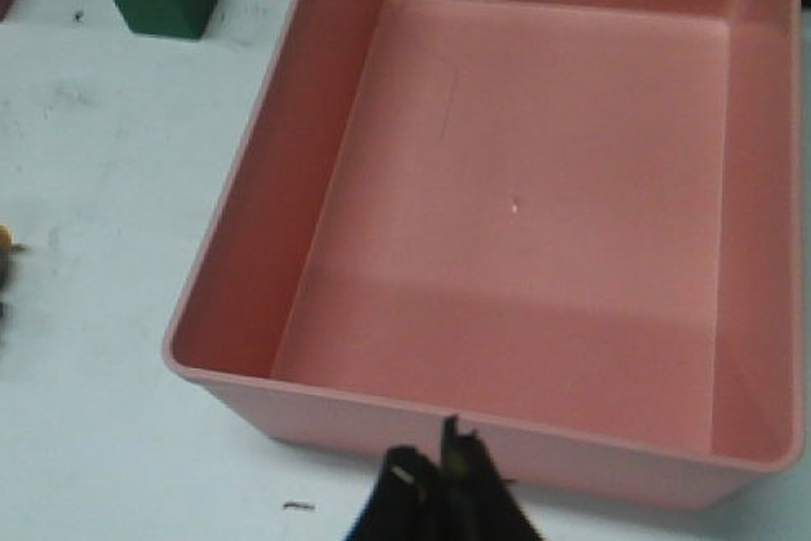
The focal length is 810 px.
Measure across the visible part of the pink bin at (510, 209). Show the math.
Real size ≈ 23.8 cm
Opposite edges: (217, 208), (798, 208)
Size in the image = 798 - 217 = 581 px
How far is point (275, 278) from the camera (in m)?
0.404
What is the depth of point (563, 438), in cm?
28.9
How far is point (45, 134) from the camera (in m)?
0.509
